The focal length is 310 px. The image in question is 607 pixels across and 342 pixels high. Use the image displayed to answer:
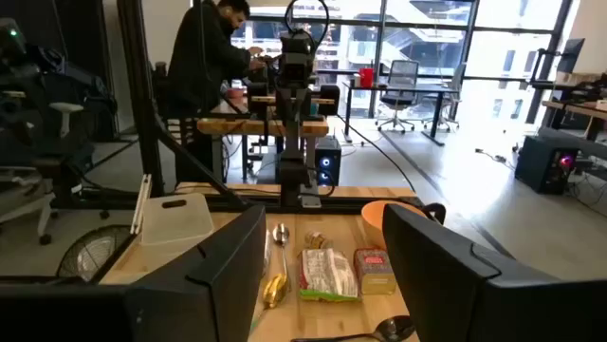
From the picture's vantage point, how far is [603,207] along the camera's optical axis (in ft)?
9.01

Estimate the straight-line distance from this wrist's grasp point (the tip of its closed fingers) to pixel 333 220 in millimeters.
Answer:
726

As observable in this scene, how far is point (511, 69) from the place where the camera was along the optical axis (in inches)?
177.00

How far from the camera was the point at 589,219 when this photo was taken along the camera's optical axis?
101.99 inches

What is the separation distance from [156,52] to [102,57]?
1.958ft

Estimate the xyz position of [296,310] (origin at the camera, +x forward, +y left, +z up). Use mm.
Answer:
(538, 9, -244)

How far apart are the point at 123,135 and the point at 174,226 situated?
13.125ft

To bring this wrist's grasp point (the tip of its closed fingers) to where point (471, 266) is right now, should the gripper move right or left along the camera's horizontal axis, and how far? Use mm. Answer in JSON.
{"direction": "right", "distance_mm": 26}

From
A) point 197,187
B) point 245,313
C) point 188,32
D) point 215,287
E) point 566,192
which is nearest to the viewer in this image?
point 215,287

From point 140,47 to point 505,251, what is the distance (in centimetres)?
246.1

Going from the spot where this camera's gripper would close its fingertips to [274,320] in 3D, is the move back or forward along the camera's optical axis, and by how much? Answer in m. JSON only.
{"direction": "forward", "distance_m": 0.405}

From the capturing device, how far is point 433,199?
9.377 feet

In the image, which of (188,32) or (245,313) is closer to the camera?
(245,313)

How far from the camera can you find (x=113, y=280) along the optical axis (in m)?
0.58

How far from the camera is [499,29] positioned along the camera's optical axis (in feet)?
14.34

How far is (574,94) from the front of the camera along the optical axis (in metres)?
3.19

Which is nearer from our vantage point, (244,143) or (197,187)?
(197,187)

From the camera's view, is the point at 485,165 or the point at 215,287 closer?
the point at 215,287

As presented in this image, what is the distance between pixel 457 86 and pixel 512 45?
2.925 feet

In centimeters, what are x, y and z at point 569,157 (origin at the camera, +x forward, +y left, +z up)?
(288.3, -252.4, 11.5)

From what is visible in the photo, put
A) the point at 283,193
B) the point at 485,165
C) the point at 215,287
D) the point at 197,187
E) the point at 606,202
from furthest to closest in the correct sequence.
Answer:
the point at 485,165, the point at 606,202, the point at 197,187, the point at 283,193, the point at 215,287

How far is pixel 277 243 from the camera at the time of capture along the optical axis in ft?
2.34

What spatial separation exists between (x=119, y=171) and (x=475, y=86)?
4894 millimetres

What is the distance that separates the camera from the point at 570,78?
10.625ft

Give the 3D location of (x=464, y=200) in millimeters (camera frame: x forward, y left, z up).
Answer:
(2857, -1510, -290)

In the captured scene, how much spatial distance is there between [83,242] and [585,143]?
148.80 inches

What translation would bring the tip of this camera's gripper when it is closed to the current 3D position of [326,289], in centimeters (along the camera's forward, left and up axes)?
(43.6, -3.4, -19.2)
